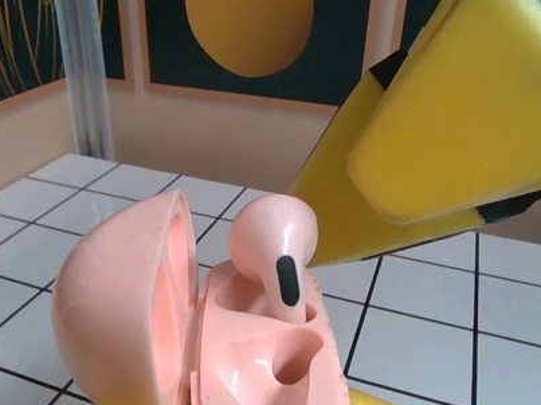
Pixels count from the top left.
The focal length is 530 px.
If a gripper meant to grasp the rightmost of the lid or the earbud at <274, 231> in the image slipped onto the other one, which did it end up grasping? the lid
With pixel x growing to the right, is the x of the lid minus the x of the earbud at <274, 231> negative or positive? negative
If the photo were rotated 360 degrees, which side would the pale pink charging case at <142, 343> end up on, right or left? left
